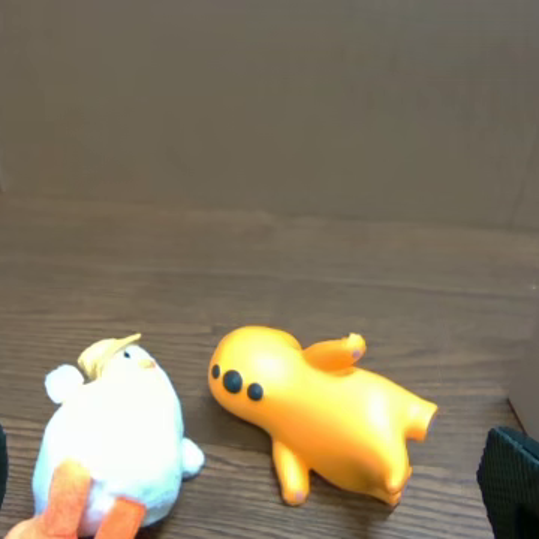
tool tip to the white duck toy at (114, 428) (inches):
6.2
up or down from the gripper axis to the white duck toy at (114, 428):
down
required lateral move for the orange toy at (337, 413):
right
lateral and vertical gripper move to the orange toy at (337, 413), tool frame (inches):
right by 1.9, down by 4.4
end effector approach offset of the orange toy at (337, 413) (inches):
5.1
